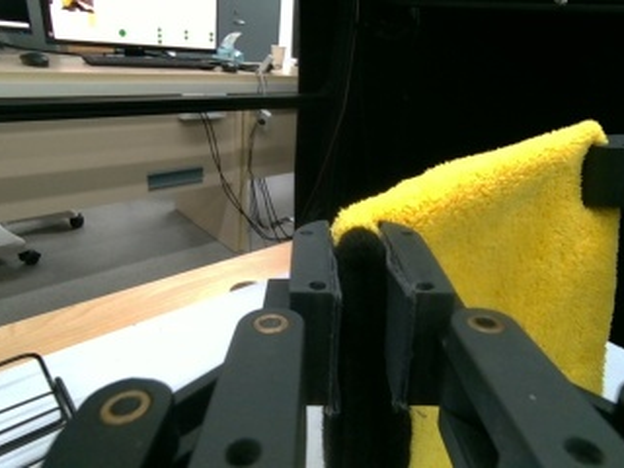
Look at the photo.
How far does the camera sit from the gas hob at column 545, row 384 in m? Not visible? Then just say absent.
absent
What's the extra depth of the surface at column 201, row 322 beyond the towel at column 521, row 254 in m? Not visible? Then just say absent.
0.277
